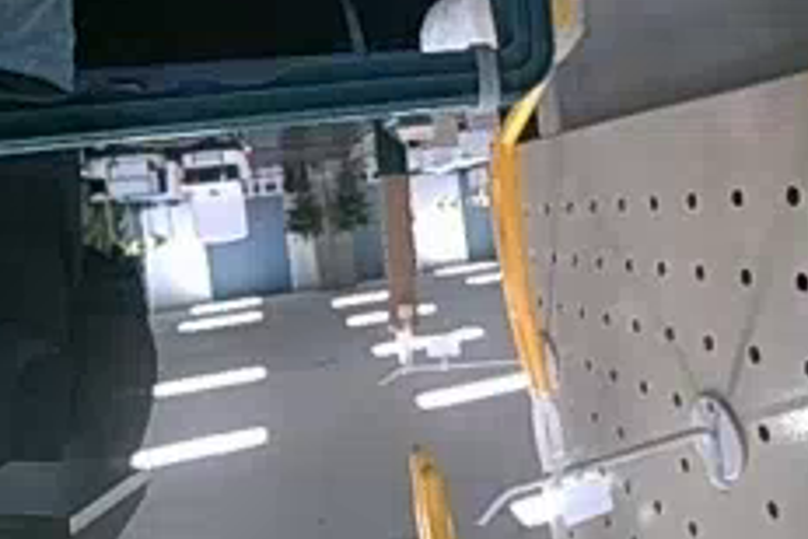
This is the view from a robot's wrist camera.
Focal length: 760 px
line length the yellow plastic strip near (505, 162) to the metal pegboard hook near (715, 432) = 13.8 cm
